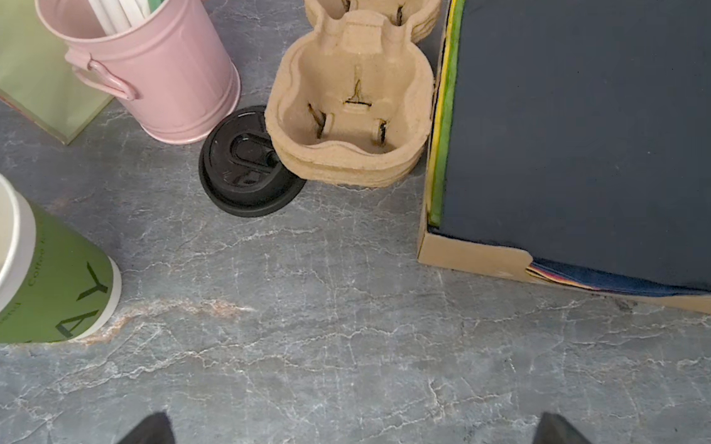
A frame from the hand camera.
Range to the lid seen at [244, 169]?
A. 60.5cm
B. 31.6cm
B
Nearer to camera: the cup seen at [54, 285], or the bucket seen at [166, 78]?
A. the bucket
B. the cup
B
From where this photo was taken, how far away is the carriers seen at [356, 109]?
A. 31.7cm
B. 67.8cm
A
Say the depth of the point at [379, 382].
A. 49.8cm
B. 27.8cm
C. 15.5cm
B
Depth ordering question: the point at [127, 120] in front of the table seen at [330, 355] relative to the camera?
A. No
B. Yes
A
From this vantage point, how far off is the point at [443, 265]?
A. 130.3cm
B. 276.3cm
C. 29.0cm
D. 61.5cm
C
